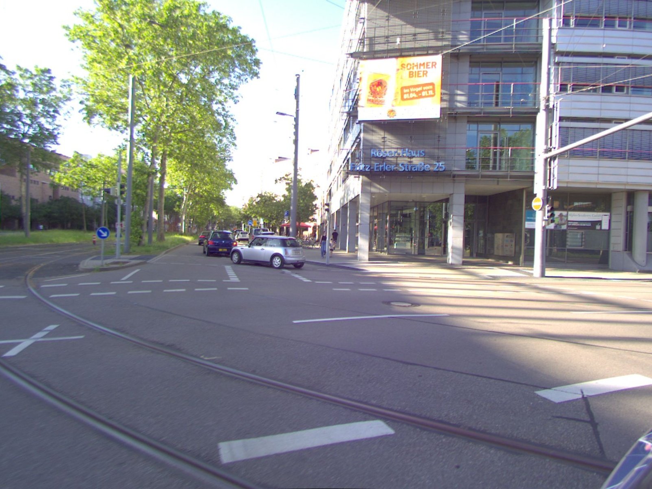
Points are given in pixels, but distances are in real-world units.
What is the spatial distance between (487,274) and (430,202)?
10750 millimetres

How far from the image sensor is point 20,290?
957 centimetres

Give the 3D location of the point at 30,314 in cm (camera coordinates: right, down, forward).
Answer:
(-505, 115, 695)

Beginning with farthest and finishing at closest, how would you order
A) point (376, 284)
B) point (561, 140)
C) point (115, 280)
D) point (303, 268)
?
point (561, 140)
point (303, 268)
point (376, 284)
point (115, 280)

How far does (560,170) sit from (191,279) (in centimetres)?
1892

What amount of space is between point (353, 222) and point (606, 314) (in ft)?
72.5

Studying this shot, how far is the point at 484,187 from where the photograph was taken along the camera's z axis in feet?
79.5

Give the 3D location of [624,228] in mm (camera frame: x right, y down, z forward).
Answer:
(16559, -850, 22329)

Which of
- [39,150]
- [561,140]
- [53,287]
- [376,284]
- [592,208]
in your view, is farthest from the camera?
[39,150]

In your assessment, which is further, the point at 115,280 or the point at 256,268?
the point at 256,268

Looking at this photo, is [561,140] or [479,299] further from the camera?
[561,140]

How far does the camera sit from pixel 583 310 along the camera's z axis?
853 cm

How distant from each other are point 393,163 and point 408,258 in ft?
20.0

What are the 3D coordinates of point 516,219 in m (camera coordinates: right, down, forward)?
(11.46, -1.45, 24.23)

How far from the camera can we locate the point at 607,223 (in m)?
23.0

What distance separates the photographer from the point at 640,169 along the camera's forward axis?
68.4 ft

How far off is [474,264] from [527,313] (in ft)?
51.2

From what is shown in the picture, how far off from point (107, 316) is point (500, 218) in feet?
79.9

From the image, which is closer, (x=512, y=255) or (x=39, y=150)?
(x=512, y=255)

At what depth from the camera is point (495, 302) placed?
941 centimetres

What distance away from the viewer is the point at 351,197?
28552mm

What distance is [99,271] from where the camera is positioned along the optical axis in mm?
13355

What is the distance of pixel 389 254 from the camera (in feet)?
92.1
